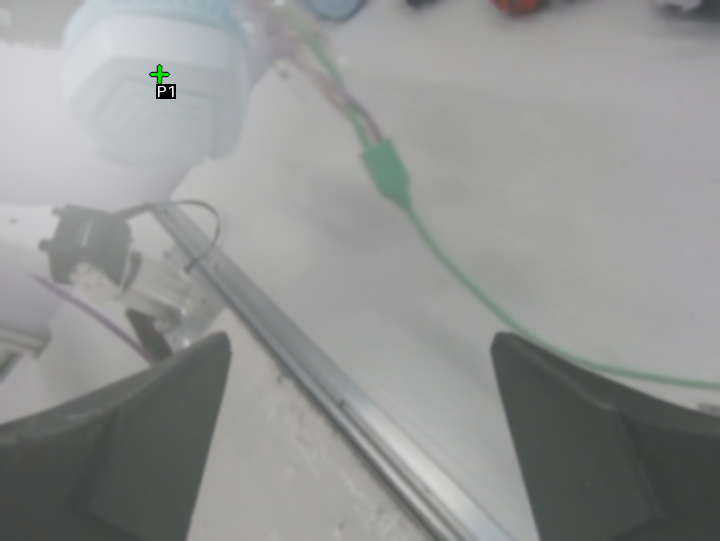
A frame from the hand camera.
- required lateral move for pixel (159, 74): left
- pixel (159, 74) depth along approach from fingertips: 12.0 centimeters
